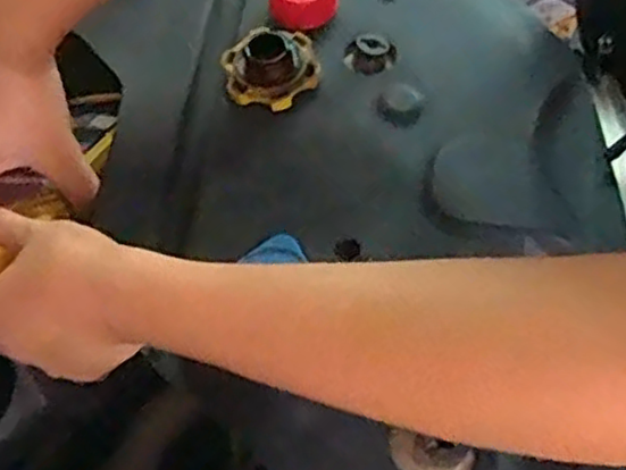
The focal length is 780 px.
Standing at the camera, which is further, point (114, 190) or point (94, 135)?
point (94, 135)

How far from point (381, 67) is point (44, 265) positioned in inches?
9.85

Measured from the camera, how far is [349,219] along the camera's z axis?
1.456 feet

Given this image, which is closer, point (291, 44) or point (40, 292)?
point (40, 292)

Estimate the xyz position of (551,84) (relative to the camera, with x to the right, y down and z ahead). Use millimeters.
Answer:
(154, -98, 505)

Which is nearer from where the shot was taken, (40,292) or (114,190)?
(40,292)

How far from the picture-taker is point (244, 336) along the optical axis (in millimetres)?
326

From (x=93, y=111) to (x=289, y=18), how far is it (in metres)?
0.16

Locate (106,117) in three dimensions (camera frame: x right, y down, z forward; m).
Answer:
(-0.146, -0.083, 0.536)

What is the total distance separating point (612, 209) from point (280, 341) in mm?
233

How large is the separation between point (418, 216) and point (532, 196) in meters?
0.07

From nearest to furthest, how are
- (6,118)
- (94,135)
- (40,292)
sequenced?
(40,292) → (6,118) → (94,135)

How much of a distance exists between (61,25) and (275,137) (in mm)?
143

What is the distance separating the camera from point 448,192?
454 millimetres

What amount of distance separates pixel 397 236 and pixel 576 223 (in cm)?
10.2

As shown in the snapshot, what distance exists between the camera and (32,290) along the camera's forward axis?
0.38 meters

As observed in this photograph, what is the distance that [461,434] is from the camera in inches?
11.31

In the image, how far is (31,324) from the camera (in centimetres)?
39.2

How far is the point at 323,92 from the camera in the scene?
0.49 metres

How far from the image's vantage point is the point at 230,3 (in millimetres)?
554

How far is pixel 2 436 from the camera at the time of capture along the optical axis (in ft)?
1.58

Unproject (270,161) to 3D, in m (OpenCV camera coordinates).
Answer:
(-0.026, -0.045, 0.471)

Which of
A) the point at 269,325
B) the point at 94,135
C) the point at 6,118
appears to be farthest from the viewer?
the point at 94,135
